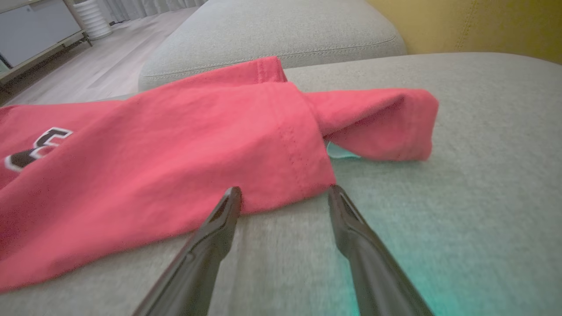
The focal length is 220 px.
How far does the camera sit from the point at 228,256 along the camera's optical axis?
9.7 cm

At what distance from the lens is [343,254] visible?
84 millimetres

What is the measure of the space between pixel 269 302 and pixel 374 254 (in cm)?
4.4

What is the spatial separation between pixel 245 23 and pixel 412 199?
49.1cm

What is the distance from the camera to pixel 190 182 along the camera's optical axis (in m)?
0.11

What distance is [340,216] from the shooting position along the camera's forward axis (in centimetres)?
8.8

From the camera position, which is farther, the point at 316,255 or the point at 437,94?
the point at 437,94

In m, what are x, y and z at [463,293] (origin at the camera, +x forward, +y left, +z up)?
(0.078, -0.069, -0.044)

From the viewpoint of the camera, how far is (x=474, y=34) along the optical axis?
32.2 cm

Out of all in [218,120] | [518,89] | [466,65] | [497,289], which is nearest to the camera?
[497,289]

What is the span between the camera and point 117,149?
12.8 cm

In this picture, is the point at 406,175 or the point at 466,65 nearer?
the point at 406,175

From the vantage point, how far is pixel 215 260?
0.08 m

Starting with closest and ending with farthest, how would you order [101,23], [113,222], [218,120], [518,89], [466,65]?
[113,222] < [218,120] < [518,89] < [466,65] < [101,23]

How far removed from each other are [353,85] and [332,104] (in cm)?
9.4

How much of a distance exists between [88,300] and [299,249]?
0.313 ft

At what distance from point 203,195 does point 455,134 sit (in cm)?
15.4

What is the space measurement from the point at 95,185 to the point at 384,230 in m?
0.15

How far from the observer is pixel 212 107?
13.7 cm

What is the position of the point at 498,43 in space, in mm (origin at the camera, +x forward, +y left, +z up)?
(314, -335, 206)

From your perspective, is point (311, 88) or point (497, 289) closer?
point (497, 289)

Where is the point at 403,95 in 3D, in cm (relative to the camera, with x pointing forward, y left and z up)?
(10.2, -5.8, 3.8)

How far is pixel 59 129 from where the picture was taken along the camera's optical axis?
16.7 cm
